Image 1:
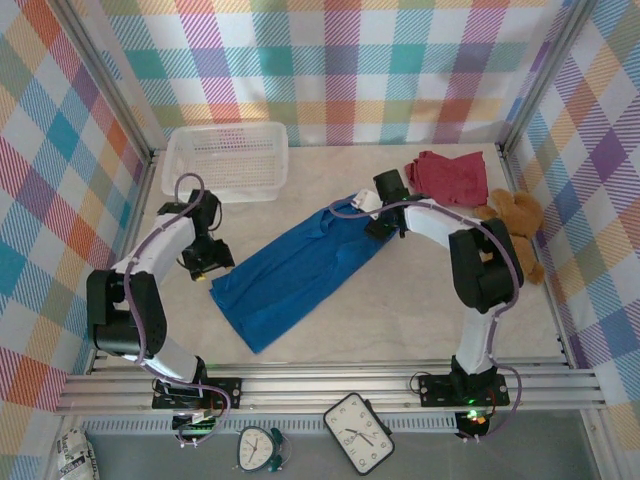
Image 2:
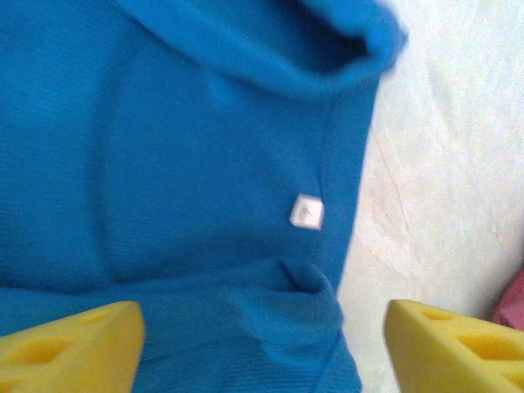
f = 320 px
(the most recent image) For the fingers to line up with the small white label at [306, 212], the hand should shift 2.0 centimeters right.
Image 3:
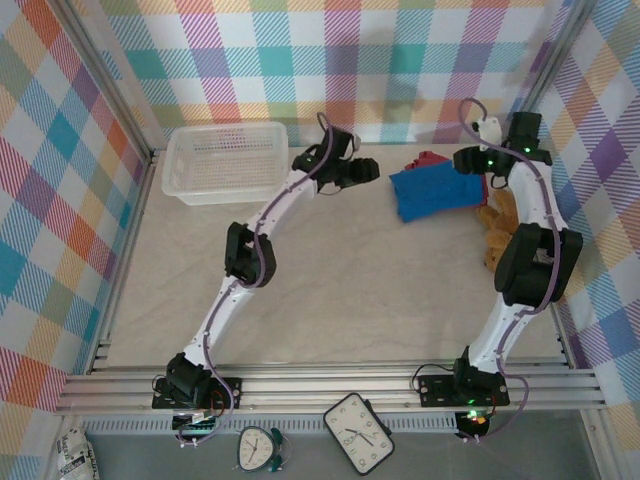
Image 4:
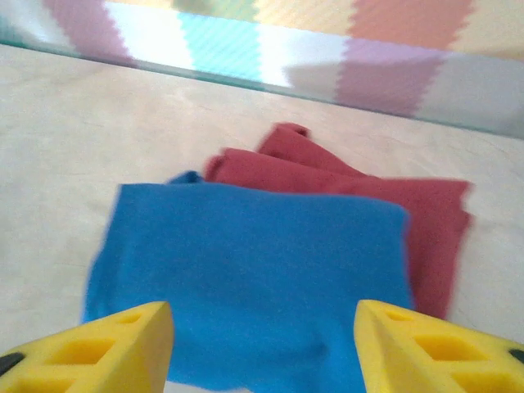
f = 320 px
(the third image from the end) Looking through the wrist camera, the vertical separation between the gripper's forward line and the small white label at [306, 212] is 0.4 centimeters up.
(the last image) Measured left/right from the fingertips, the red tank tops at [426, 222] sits 11.4 centimeters right.
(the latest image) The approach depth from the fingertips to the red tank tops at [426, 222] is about 12.3 centimeters.
